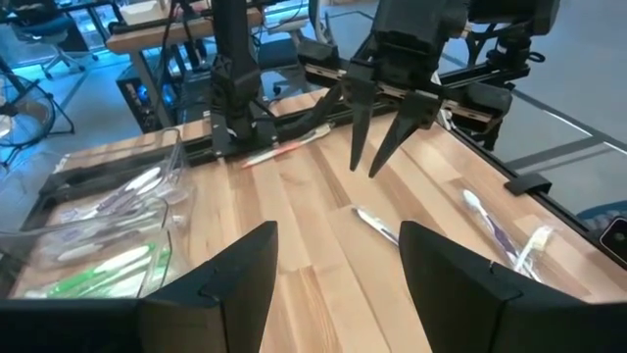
**Question:** How far is the toothbrush @ [471, 200] laterally from where the fingertips are? Round it.
**Answer:** Right 20 centimetres

**Question:** Along the tool's pointing axis, how far past the tip is the toothbrush @ [471, 200]? Round it.
**Answer:** 30 centimetres

